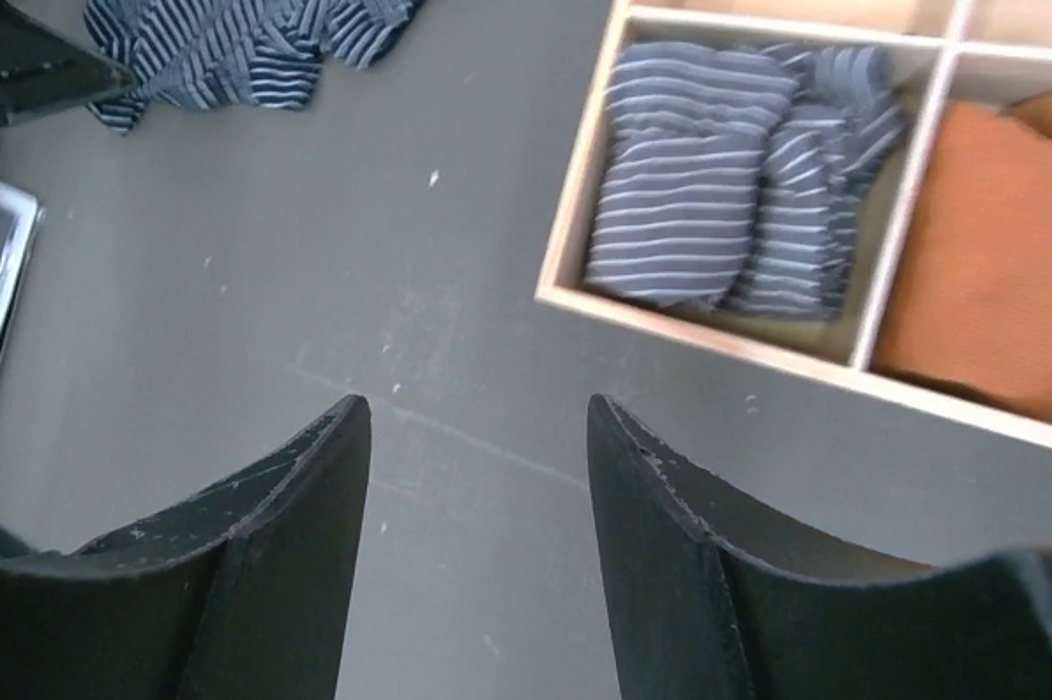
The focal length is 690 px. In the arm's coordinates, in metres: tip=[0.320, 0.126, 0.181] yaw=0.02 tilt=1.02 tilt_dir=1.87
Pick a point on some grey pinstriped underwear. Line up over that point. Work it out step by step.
Grey pinstriped underwear: at (752, 150)
Spot straight below the gripper: (638, 392)
Error right in the picture ≈ 0.052 m
Error up in the picture ≈ 0.084 m
Picture right, in the arm's axes = (cos(yaw), sin(yaw)) = (cos(0.02), sin(0.02)) = (1.000, 0.020)
Picture up, in the arm's axes = (-sin(yaw), cos(yaw)) = (-0.020, 1.000)
Move = error right × picture right + error up × picture up = 0.052 × (1.000, 0.020) + 0.084 × (-0.020, 1.000) = (0.050, 0.085) m
Target = tip + move = (0.320, 0.126) + (0.050, 0.085) = (0.370, 0.211) m
Distance to move = √(0.050² + 0.085²) = 0.099 m
Lined up already (within 0.02 m)? 0.099 ≥ 0.02, so no
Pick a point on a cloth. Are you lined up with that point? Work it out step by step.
Cloth: at (973, 311)
Spot straight below the gripper: (638, 392)
Error right in the picture ≈ 0.116 m
Error up in the picture ≈ 0.028 m
Picture right, in the arm's axes = (cos(yaw), sin(yaw)) = (cos(0.02), sin(0.02)) = (1.000, 0.020)
Picture up, in the arm's axes = (-sin(yaw), cos(yaw)) = (-0.020, 1.000)
Move = error right × picture right + error up × picture up = 0.116 × (1.000, 0.020) + 0.028 × (-0.020, 1.000) = (0.115, 0.030) m
Target = tip + move = (0.320, 0.126) + (0.115, 0.030) = (0.435, 0.156) m
Distance to move = √(0.115² + 0.030²) = 0.119 m
Lined up (within 0.02 m)? 0.119 ≥ 0.02, so no
